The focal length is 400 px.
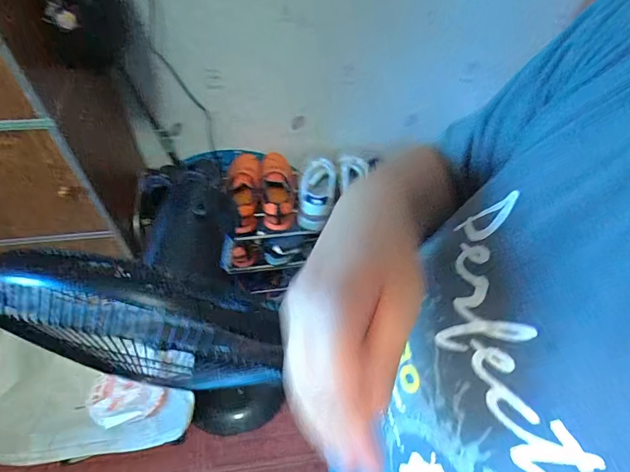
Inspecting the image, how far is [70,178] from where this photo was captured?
0.712 meters

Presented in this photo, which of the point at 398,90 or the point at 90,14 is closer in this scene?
the point at 90,14

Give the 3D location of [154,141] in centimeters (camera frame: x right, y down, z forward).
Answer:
(-40.6, -23.9, 100.9)

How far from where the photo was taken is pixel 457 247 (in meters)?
0.250

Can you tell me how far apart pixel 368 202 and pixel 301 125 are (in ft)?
2.883

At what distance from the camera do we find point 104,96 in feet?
2.878

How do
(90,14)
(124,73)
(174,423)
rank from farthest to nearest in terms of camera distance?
(174,423)
(124,73)
(90,14)

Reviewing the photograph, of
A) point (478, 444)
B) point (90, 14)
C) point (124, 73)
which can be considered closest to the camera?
point (478, 444)

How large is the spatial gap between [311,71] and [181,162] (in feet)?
1.422

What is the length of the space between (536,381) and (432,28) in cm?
104.4

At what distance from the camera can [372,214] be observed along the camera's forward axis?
226mm

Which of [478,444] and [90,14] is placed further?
[90,14]

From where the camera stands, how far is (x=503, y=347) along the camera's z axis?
20.7 centimetres

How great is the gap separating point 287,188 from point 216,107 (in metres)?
0.268

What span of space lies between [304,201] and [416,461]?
0.777 metres

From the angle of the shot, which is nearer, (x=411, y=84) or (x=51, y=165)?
(x=51, y=165)

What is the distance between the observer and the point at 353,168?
102.9 cm

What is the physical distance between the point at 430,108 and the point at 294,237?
565 mm

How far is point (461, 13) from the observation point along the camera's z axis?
990 millimetres

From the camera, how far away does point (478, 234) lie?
0.781ft

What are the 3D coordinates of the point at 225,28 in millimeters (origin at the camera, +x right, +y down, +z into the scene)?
(-180, -416, 798)

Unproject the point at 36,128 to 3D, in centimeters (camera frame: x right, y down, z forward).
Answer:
(-42.6, -16.4, 60.8)

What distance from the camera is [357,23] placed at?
0.911 metres
